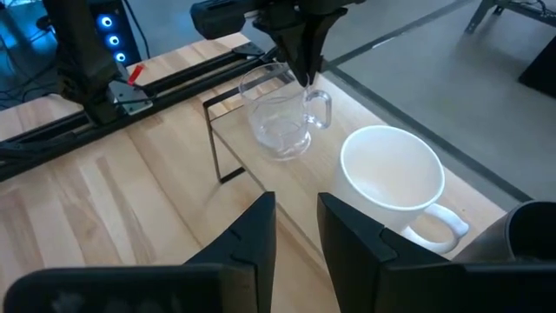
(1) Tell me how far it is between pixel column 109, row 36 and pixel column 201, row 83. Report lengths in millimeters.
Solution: ~1548 millimetres
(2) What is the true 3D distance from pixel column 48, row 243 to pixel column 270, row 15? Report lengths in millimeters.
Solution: ~457 millimetres
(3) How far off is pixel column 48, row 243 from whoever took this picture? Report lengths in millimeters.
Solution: ~419 millimetres
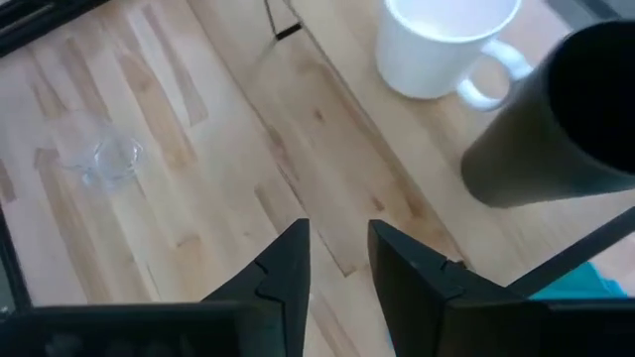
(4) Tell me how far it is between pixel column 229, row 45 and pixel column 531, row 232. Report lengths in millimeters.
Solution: ~456 millimetres
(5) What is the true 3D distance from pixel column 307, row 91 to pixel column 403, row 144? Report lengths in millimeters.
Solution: ~226 millimetres
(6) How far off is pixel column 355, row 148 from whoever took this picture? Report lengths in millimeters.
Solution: ~432 millimetres
